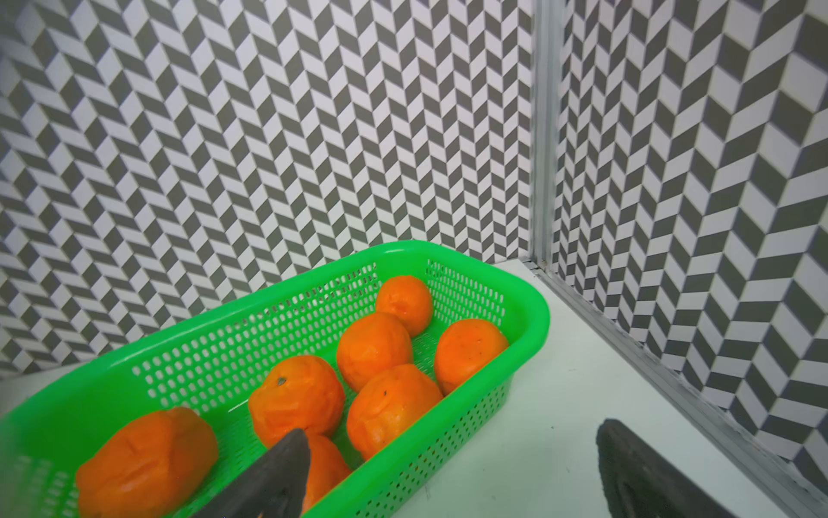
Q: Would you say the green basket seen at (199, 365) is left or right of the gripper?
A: left
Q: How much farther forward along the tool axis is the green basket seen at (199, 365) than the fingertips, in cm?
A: 14.2cm
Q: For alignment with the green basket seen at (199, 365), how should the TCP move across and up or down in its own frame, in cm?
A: 22.4cm to the left, 10.9cm down
